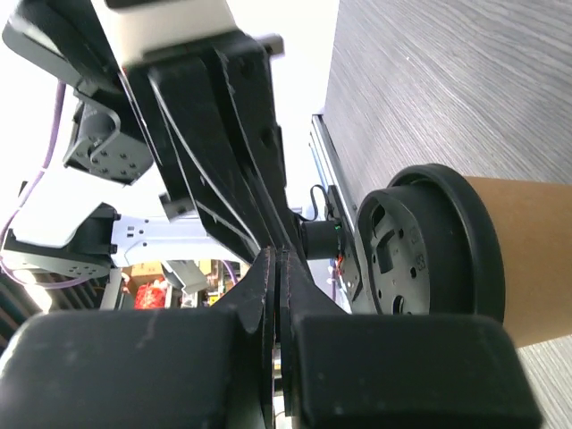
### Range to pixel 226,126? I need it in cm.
approximately 16.3 cm

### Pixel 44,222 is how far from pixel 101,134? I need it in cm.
approximately 17.9 cm

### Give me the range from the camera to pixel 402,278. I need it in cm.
approximately 14.5 cm

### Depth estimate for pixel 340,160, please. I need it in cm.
approximately 59.2 cm

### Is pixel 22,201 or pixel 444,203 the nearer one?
pixel 444,203

